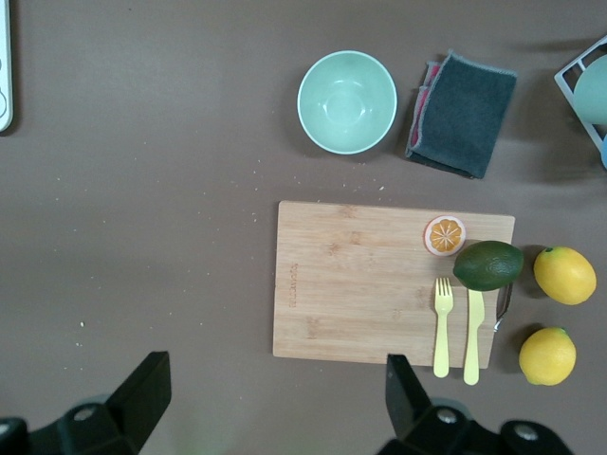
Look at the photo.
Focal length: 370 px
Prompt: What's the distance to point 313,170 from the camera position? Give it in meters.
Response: 0.509 m

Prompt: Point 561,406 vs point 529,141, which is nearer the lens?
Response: point 529,141

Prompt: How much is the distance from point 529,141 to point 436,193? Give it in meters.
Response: 0.141 m

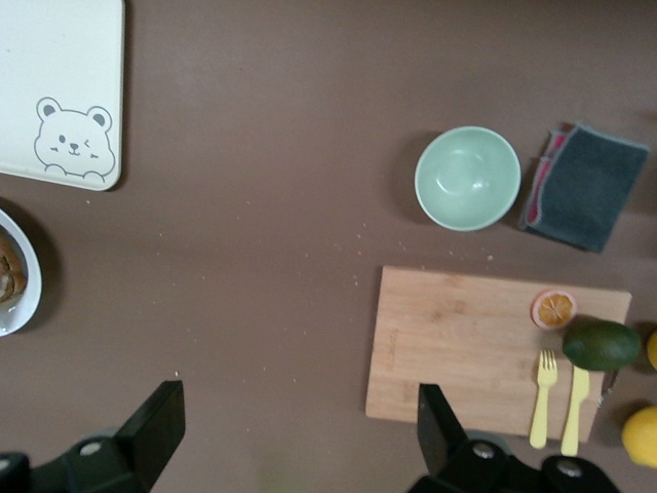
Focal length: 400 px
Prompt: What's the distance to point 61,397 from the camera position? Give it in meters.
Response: 0.655 m

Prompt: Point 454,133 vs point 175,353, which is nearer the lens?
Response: point 454,133

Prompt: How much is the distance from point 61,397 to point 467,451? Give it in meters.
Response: 0.760 m

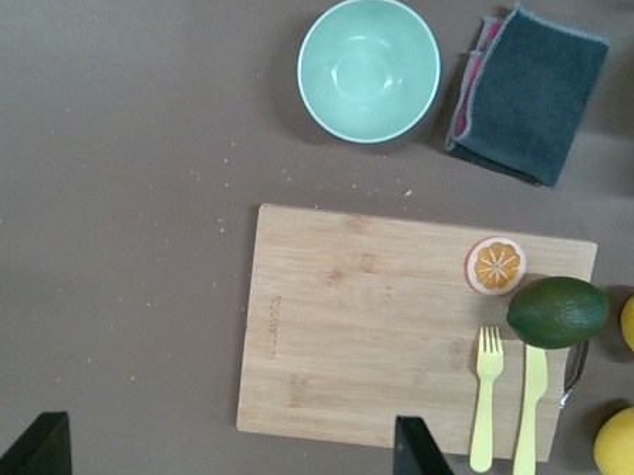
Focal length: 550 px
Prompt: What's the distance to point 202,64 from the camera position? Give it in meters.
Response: 0.503 m

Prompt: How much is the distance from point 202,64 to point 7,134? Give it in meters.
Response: 0.201 m

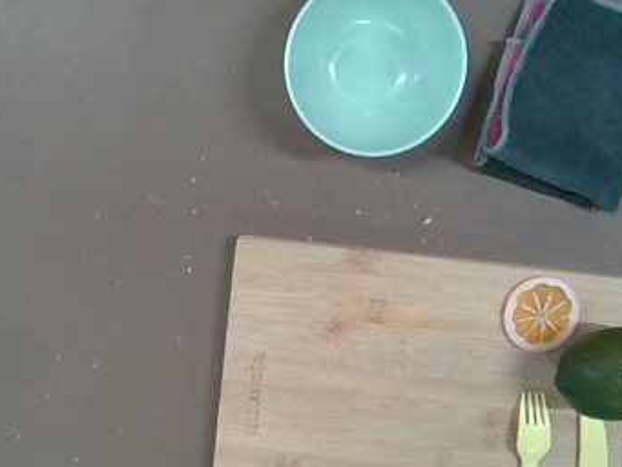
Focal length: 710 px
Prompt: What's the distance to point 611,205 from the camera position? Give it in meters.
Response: 0.526 m

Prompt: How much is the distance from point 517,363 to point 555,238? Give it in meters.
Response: 0.099 m

